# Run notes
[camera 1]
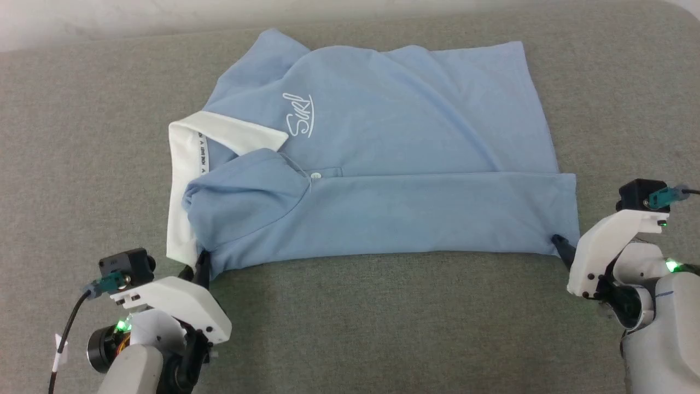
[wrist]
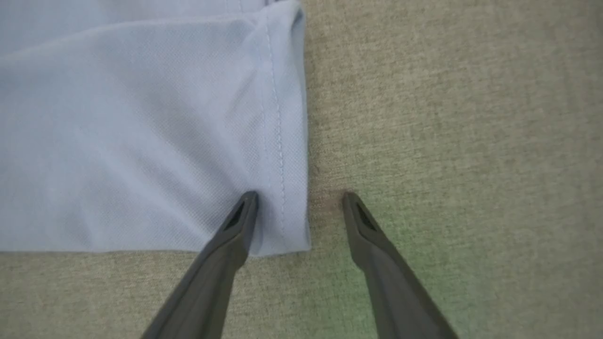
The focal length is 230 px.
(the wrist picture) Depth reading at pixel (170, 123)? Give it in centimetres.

10.3 centimeters.

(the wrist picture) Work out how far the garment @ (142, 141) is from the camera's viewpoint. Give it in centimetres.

10.2 centimeters.

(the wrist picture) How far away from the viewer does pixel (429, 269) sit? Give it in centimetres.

9.7 centimeters.

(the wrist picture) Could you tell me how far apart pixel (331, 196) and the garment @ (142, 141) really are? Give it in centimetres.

8.7 centimeters.

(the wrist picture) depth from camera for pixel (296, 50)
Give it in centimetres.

9.3 centimeters.

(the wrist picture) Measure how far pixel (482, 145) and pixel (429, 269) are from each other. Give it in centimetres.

5.7 centimeters.

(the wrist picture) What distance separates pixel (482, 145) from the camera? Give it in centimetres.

9.6 centimeters.

